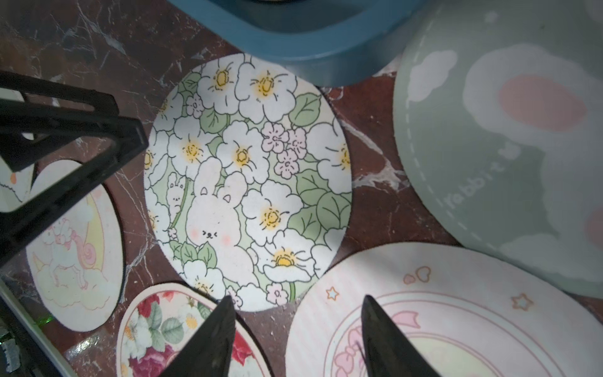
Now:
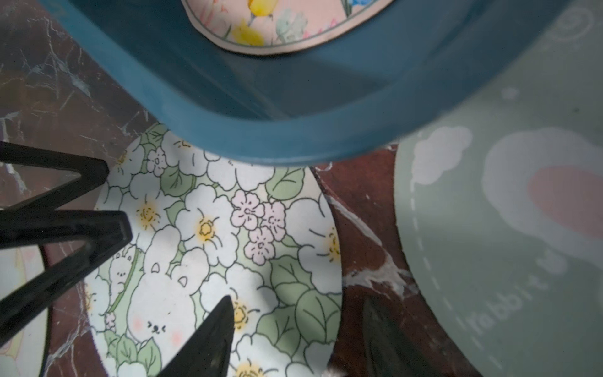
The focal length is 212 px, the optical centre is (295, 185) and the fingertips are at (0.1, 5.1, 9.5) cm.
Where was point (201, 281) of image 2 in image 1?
[241, 197]
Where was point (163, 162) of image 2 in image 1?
[200, 106]
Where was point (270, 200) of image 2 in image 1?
[293, 128]
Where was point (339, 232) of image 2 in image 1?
[349, 147]
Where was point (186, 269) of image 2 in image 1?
[228, 189]
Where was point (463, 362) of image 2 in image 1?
[440, 230]
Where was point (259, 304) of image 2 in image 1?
[288, 207]
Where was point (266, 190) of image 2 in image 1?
[290, 119]
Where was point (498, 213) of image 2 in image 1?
[473, 118]
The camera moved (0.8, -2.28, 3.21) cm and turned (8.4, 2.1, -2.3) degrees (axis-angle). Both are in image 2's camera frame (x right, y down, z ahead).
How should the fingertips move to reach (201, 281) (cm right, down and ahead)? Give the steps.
Match in image 1: (241, 197)
Lens distortion: small, but non-square pixels can throw off triangulation
Depth by eye ≈ 12.4 cm
Right of the camera ≈ -5.5 cm
Down from the camera ≈ 5.3 cm
From the fingertips = (right, down, depth) - fingertips = (-5.5, 5.3, 12.4) - (0.1, 5.1, 9.5) = (-5.6, 0.2, 2.9) cm
Between the fingers? no
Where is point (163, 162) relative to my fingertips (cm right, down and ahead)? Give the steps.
Match in image 1: (200, 106)
Lens distortion: small
Without the rotation = (200, 106) rotated by (-8.4, -2.1, 2.3) degrees = (197, 135)
Parallax in x = 197 - 163 = 34 px
Pixels from centre = 197 - 295 = -98 px
Depth = (focal length × move right - pixels from centre × move ahead) / parallax = (212 × 0.8 - (-98) × 3.21) / 34 = (169.6 - (-314.58)) / 34 = 484.18 / 34 = 14.2 cm
Right of the camera ≈ -8.8 cm
Down from the camera ≈ -1.4 cm
From the fingertips = (right, down, depth) - fingertips = (-8.8, -1.4, 14.2) - (0.1, 5.1, 9.5) = (-8.9, -6.5, 4.7) cm
Between the fingers? no
